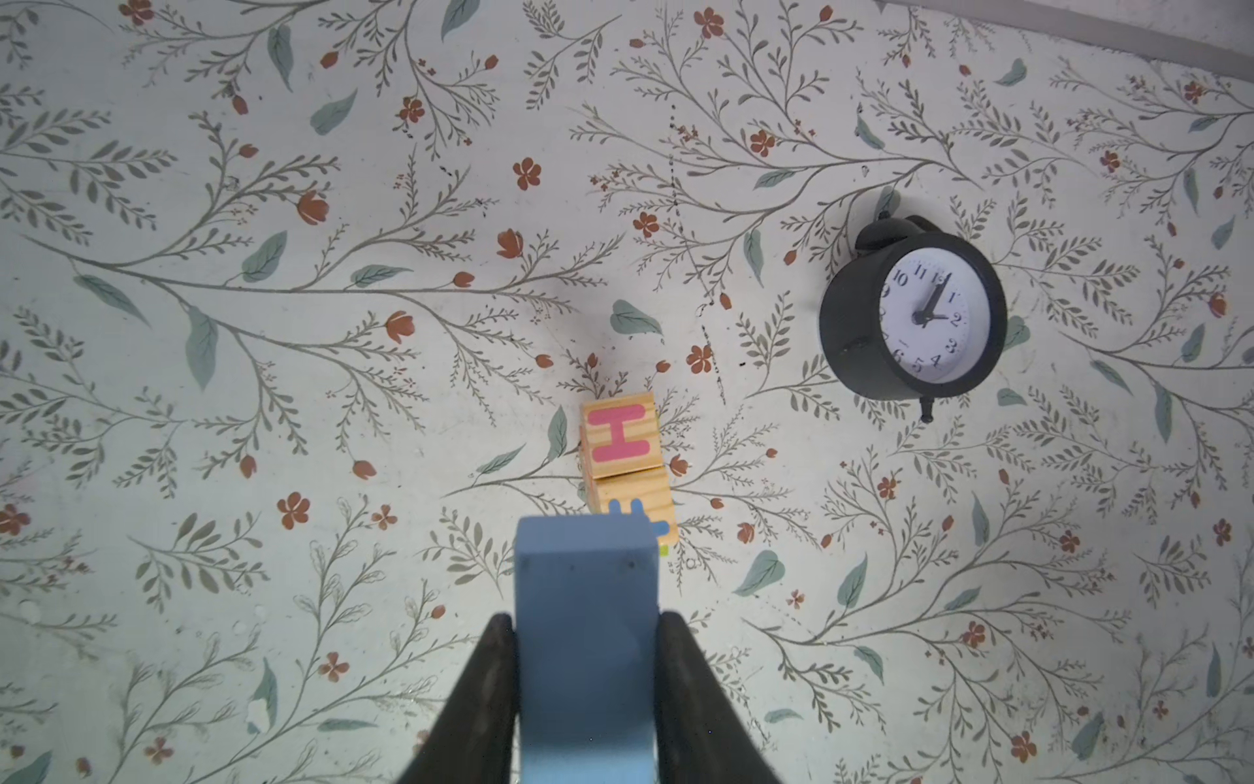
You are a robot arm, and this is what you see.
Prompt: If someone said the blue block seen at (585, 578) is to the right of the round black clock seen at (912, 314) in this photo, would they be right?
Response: no

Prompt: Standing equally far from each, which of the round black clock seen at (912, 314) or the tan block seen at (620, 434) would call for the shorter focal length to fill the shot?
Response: the round black clock

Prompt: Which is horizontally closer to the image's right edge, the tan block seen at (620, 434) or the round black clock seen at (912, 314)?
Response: the round black clock

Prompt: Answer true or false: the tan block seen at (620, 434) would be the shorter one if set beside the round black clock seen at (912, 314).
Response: true

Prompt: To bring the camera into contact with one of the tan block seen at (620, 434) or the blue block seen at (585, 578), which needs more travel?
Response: the tan block

